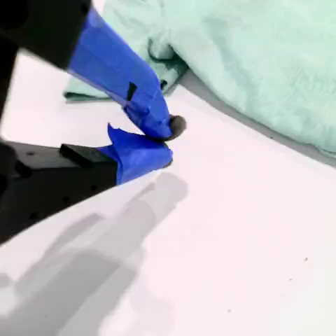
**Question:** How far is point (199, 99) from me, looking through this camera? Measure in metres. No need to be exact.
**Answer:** About 0.19 metres.

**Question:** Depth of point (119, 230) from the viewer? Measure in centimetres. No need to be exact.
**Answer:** About 15 centimetres.

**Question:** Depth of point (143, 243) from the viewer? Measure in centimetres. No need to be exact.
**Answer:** The depth is 14 centimetres.

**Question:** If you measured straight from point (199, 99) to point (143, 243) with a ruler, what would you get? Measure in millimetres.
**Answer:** Best guess: 105 millimetres.

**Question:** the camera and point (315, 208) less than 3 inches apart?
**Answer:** No.

